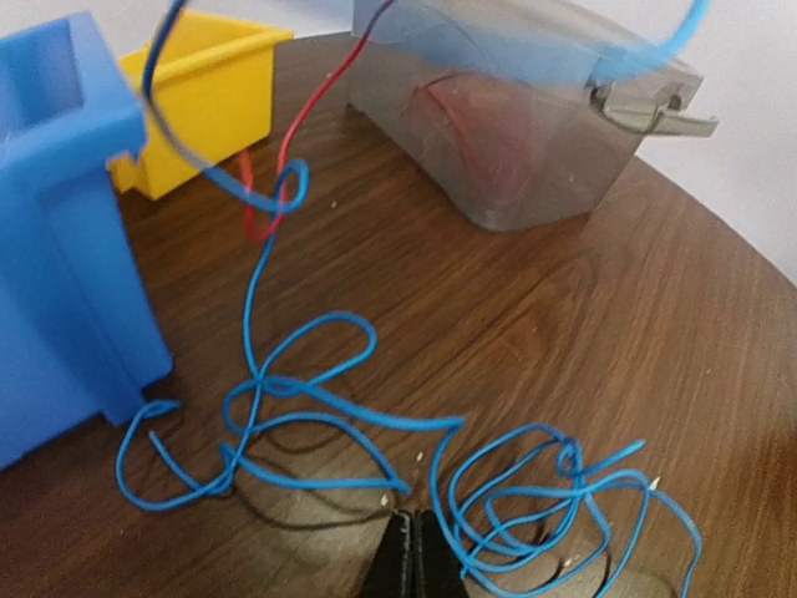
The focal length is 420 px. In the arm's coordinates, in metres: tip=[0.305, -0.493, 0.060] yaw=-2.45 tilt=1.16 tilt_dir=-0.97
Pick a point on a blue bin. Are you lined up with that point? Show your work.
Blue bin: pixel (81, 341)
Going straight down, the gripper lands at: (386, 554)
Offset right in the image ≈ -0.099 m
Offset up in the image ≈ 0.034 m
Image right, in the arm's axes = (cos(yaw), sin(yaw)) = (cos(-2.45), sin(-2.45)) = (-0.770, -0.638)
Image up, in the arm's axes = (-sin(yaw), cos(yaw)) = (0.638, -0.770)
Move = offset right × image right + offset up × image up = -0.099 × (-0.770, -0.638) + 0.034 × (0.638, -0.770) = (0.098, 0.037) m
New position = tip + move = (0.305, -0.493) + (0.098, 0.037) = (0.403, -0.456) m
Distance to move = √(0.098² + 0.037²) = 0.105 m
Lined up (within 0.02 m)? 0.105 ≥ 0.02, so no
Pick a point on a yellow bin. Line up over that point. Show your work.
Yellow bin: pixel (214, 75)
Going straight down, the gripper lands at: (386, 554)
Offset right in the image ≈ -0.117 m
Offset up in the image ≈ 0.198 m
Image right, in the arm's axes = (cos(yaw), sin(yaw)) = (cos(-2.45), sin(-2.45)) = (-0.770, -0.638)
Image up, in the arm's axes = (-sin(yaw), cos(yaw)) = (0.638, -0.770)
Move = offset right × image right + offset up × image up = -0.117 × (-0.770, -0.638) + 0.198 × (0.638, -0.770) = (0.216, -0.078) m
New position = tip + move = (0.305, -0.493) + (0.216, -0.078) = (0.521, -0.571) m
Distance to move = √(0.216² + (-0.078)²) = 0.230 m
Lined up to begin with (within 0.02 m)? 0.230 ≥ 0.02, so no
